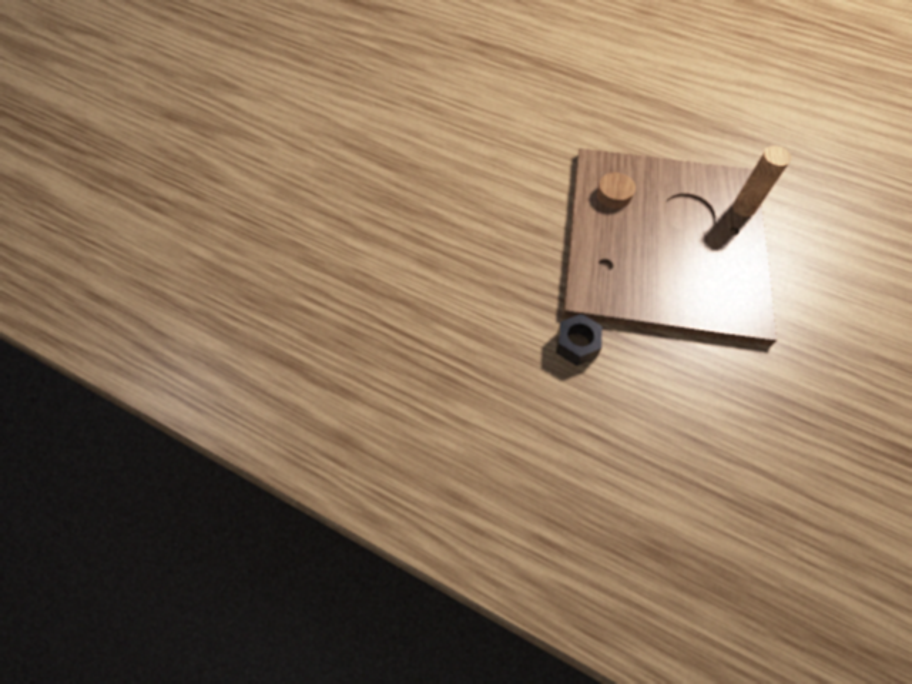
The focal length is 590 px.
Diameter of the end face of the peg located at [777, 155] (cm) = 2.1
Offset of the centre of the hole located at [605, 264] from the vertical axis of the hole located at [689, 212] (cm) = 9.8
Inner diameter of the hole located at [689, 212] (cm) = 4.5
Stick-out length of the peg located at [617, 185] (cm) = 1.2
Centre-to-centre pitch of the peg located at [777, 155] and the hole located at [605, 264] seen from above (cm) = 14.4
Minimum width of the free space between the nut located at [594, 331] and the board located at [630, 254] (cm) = 0.6
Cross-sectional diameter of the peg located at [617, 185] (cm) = 3.1
